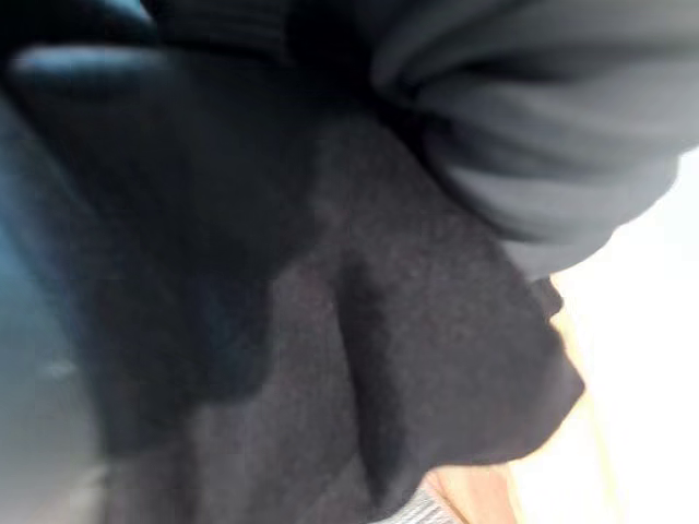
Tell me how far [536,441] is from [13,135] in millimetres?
144

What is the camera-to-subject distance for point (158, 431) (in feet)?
0.219

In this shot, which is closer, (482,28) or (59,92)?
(482,28)

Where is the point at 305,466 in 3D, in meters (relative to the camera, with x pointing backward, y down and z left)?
(-0.076, 0.045, 0.012)

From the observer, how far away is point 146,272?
71 millimetres

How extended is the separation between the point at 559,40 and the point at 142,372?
94mm

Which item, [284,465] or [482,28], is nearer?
[482,28]

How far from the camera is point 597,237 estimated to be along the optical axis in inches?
3.02

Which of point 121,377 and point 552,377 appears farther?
point 552,377

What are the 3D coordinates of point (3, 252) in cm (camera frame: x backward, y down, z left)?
(-6.2, -0.4, 6.7)

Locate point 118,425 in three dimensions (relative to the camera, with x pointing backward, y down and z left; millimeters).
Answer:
(-65, 30, 47)

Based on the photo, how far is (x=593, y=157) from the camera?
0.063m

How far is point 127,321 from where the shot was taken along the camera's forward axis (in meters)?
0.068

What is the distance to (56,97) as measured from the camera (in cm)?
7.3

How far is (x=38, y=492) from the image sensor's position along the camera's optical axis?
0.057 metres

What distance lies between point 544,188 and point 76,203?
9.7 centimetres

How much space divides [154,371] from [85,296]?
2.0 cm

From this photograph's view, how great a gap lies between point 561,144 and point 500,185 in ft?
0.041

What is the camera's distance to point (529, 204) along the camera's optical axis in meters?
0.070

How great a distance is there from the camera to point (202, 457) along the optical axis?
6.8cm

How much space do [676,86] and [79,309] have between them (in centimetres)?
11.3
